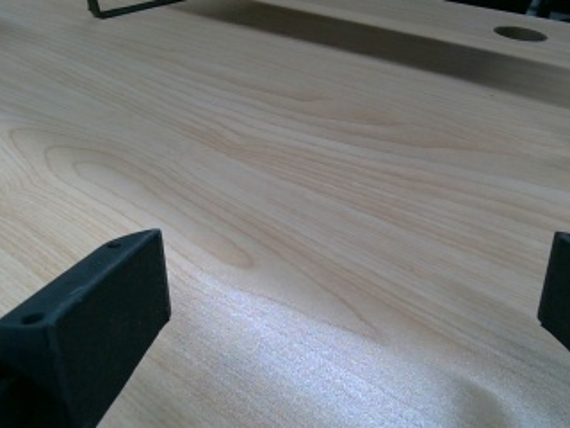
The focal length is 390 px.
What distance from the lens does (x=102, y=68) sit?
35.8cm

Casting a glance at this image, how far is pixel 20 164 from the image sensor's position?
0.24 m

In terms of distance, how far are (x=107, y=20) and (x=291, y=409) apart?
49.2cm

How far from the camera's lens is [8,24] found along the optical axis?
1.467ft

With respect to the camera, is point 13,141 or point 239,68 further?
point 239,68

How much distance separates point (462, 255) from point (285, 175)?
109mm

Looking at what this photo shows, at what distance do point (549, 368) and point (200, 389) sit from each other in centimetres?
13.0

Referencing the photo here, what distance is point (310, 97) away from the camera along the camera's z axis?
12.44 inches

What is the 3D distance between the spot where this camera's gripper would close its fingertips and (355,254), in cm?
7.6

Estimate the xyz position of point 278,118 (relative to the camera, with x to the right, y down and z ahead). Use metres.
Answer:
(-0.004, -0.070, 0.288)

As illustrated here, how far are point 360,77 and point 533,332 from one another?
26.6cm

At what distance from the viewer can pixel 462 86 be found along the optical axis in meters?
0.34

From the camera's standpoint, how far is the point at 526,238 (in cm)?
19.1

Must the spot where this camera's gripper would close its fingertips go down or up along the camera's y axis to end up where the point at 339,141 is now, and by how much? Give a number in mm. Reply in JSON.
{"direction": "up", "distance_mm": 56}

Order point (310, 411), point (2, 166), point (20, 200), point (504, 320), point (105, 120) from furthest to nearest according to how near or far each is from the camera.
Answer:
point (105, 120)
point (2, 166)
point (20, 200)
point (504, 320)
point (310, 411)

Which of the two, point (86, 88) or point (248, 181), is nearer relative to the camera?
point (248, 181)

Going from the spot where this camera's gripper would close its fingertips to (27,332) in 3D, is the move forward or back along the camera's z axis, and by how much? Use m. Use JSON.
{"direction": "back", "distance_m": 0.054}

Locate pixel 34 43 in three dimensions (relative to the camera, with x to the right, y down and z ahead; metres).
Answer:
(-0.247, -0.169, 0.405)

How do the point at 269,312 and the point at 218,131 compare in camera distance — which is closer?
the point at 269,312

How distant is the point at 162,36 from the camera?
42.8cm

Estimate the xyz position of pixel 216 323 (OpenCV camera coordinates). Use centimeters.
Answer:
(-2.7, 4.4, 15.7)

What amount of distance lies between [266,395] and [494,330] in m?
0.10

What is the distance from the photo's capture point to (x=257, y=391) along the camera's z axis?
136mm

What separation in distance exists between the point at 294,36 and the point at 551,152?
295 millimetres

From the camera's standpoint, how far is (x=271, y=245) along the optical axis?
0.19m

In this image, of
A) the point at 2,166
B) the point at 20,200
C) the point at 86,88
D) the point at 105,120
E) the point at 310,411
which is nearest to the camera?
the point at 310,411

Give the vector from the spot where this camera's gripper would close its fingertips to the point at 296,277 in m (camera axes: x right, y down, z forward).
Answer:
(-0.013, 0.022, 0.064)
